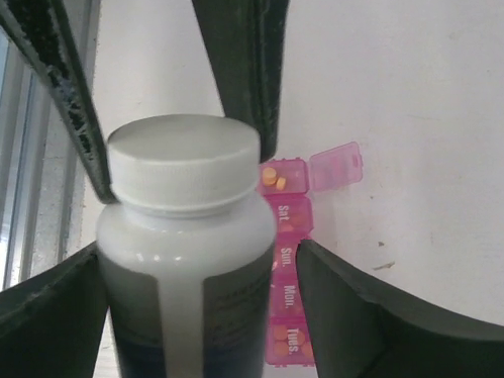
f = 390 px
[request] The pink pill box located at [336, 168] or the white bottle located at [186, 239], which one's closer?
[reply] The white bottle
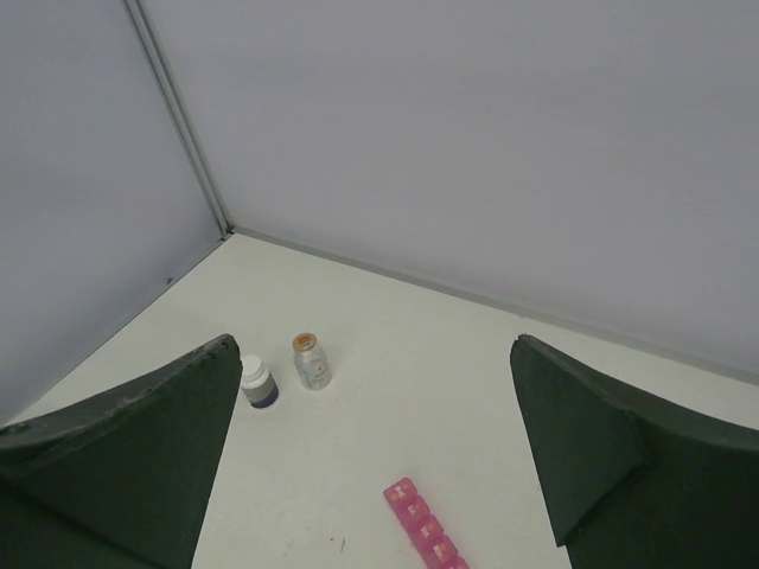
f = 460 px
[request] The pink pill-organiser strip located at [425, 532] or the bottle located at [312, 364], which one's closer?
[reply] The pink pill-organiser strip
